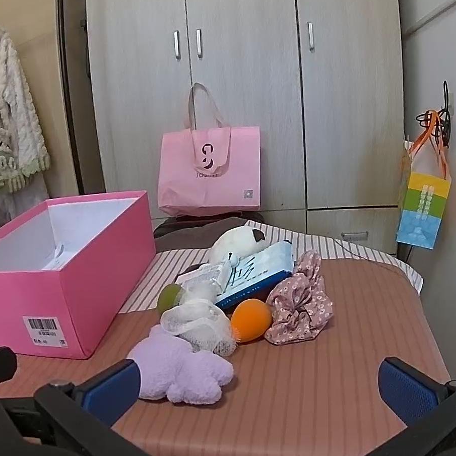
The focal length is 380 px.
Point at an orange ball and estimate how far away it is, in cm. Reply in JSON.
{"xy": [251, 318], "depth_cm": 39.0}
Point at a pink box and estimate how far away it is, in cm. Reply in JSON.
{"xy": [44, 286], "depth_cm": 32.7}
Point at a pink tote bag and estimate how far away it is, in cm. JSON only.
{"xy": [209, 170], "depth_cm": 109.7}
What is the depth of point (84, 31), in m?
1.176
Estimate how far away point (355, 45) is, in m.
1.020
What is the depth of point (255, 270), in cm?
43.7
